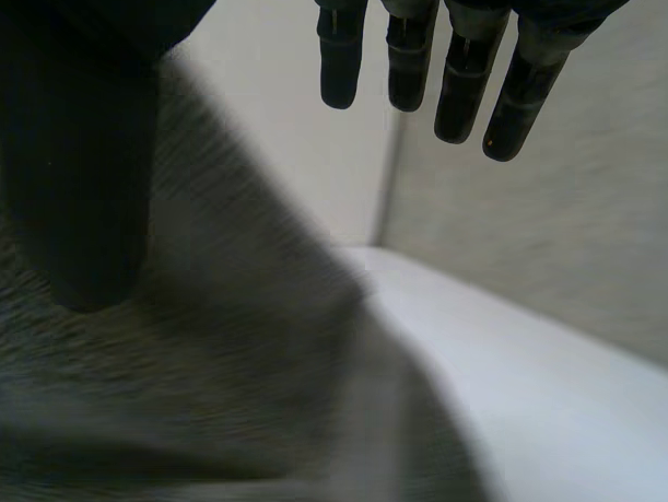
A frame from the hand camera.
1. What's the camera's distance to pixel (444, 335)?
0.510 m
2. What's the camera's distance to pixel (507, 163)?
0.654 m
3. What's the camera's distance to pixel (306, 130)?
0.764 m
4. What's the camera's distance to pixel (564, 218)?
0.583 m
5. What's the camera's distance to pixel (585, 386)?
0.438 m
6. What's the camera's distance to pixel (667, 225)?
0.489 m
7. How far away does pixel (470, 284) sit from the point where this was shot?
0.704 m
